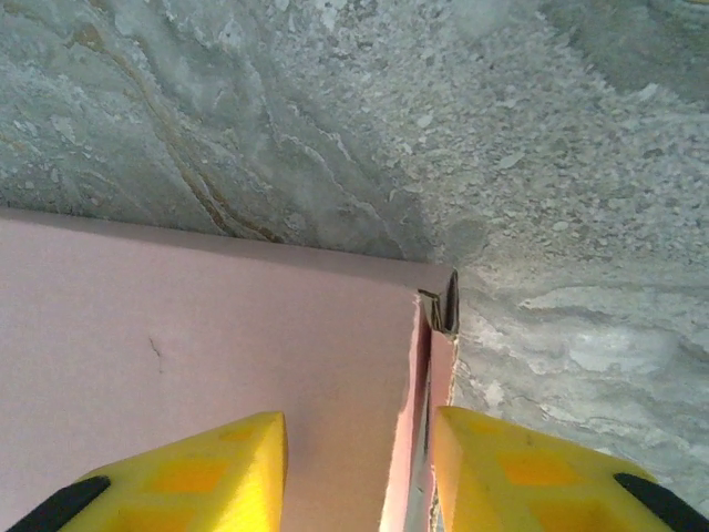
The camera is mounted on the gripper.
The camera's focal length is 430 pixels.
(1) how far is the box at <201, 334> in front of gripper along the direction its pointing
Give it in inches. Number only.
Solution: 0.7
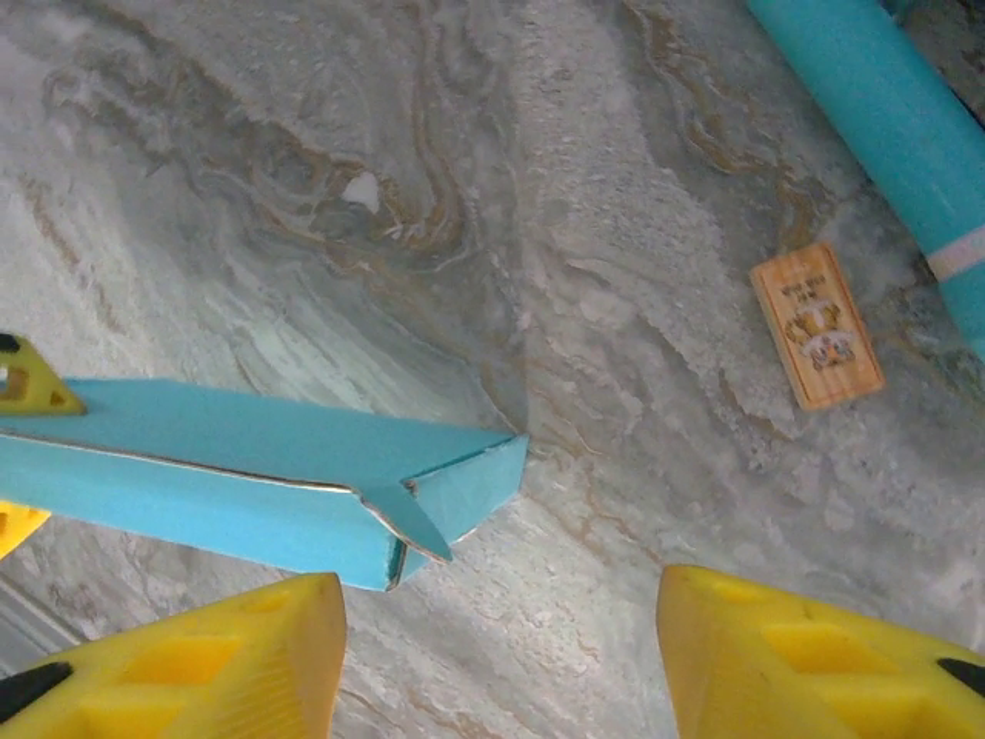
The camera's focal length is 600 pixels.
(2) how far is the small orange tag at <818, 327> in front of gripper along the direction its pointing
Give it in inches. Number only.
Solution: 5.7
